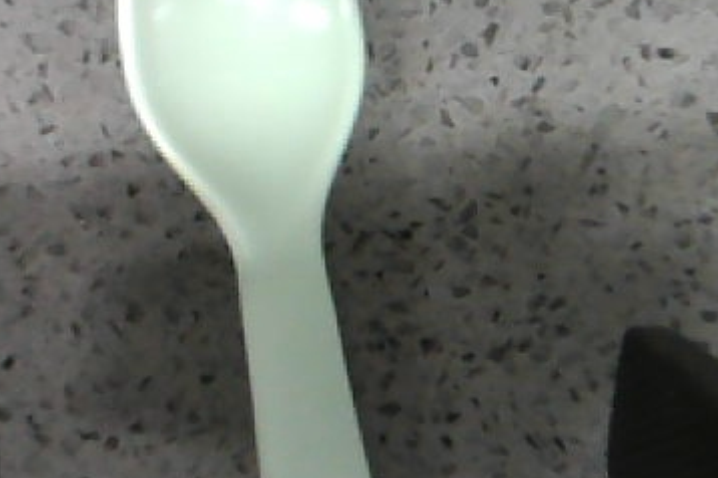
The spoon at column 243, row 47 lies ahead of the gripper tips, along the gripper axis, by 2.8cm.
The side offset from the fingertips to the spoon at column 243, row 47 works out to 0.7cm left.
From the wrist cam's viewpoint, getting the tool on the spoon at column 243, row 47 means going up.
